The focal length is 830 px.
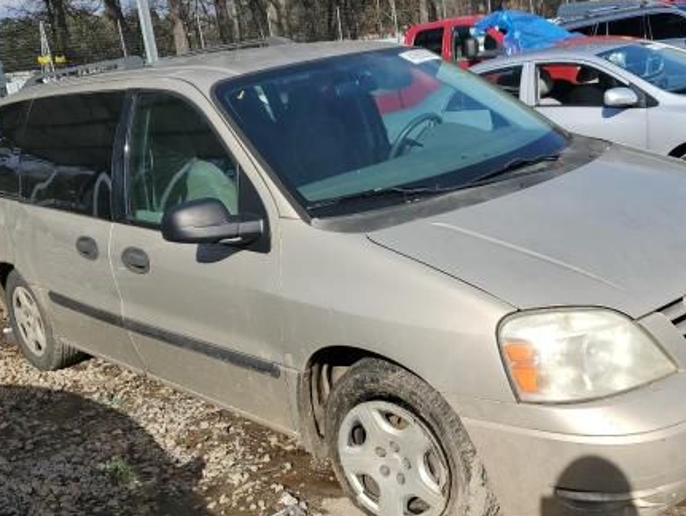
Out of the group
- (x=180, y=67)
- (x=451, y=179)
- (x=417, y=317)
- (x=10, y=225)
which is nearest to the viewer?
(x=417, y=317)

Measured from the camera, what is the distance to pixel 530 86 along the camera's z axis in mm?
7678

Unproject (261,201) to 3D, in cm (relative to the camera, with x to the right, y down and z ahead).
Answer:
(-31, -22, 323)

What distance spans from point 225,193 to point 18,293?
244cm

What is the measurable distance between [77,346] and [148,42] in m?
4.57

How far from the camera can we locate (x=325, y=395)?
3234 millimetres

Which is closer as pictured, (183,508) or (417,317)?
(417,317)

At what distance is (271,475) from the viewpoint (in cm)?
371

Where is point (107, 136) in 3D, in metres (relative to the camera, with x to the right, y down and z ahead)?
(-1.13, -0.58, 4.07)

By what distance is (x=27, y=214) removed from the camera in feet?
15.4

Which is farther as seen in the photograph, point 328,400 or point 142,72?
point 142,72

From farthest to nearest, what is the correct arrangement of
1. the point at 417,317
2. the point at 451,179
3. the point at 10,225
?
the point at 10,225
the point at 451,179
the point at 417,317

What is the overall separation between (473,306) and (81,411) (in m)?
2.98

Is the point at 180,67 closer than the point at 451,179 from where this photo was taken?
No

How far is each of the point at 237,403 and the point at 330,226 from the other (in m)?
1.02

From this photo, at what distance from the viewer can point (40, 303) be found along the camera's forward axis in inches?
192

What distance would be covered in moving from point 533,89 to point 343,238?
5.26 m

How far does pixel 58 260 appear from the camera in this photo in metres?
4.47

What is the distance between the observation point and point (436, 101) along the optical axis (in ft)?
12.8

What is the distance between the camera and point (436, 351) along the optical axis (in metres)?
2.63

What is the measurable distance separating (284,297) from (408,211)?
56cm

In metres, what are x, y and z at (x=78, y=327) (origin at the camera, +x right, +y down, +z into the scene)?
(-1.43, 0.38, 4.56)

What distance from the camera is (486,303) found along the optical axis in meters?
2.54
